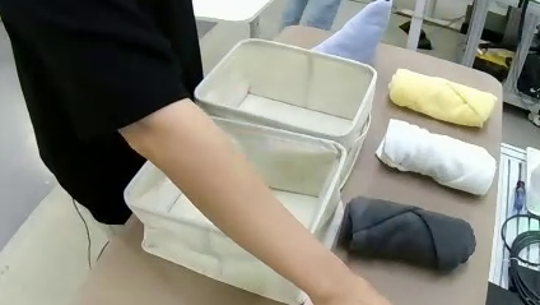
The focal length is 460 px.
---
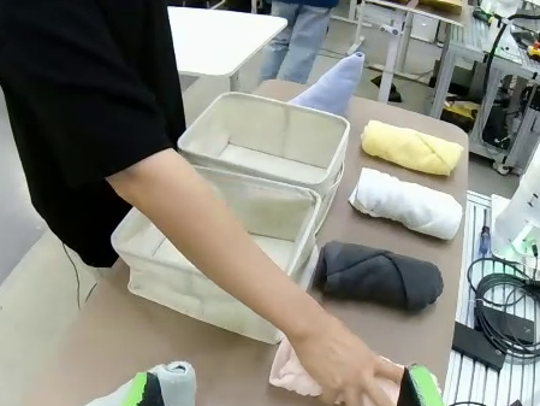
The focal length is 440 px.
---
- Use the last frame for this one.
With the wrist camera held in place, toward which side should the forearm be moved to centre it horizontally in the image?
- right
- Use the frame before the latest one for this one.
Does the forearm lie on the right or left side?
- left
